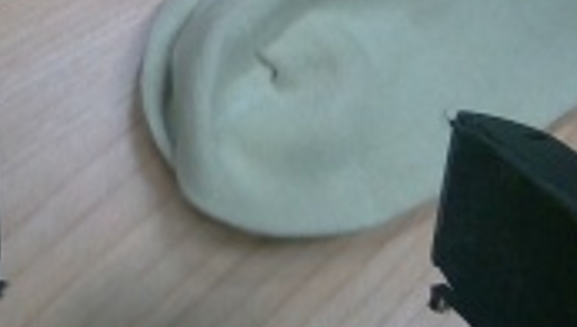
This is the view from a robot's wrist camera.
The spot at pixel <168, 48> has a depth from the camera of 16.2 centimetres.
Seen from the camera, the spot at pixel <141, 121> lies at a depth of 15.3 centimetres.
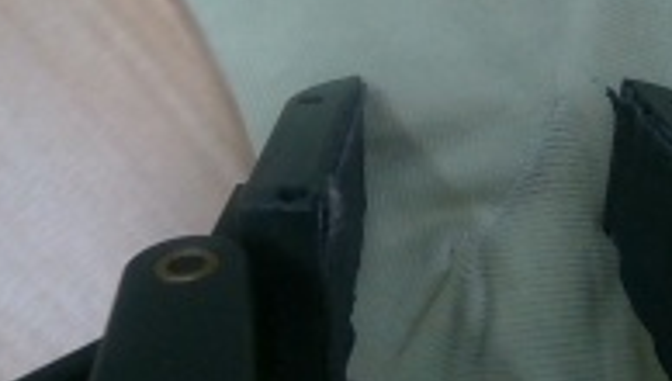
The spot at pixel <455, 365> has a depth from the camera of 9.1 centimetres.
Seen from the camera, the spot at pixel <542, 320> lies at a depth of 9.0 centimetres.
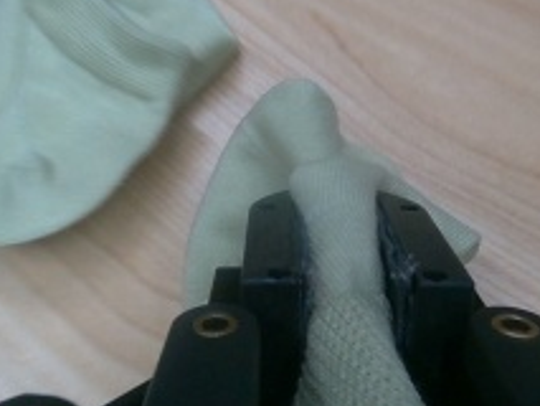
The spot at pixel <485, 262> has a depth from the camera of 13.9 centimetres.
Seen from the camera, the spot at pixel <178, 288> lies at a depth of 13.7 centimetres.
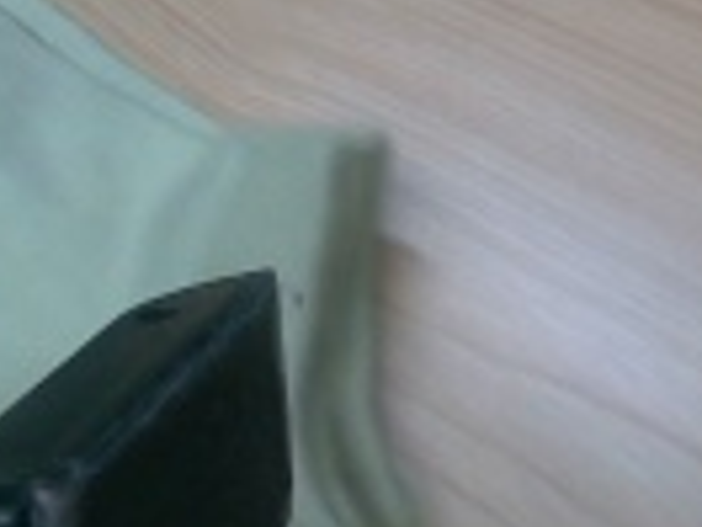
The spot at pixel <412, 23> has a depth from the camera of 21.9 centimetres.
Seen from the camera, the spot at pixel <236, 455> lies at a depth of 9.2 centimetres.
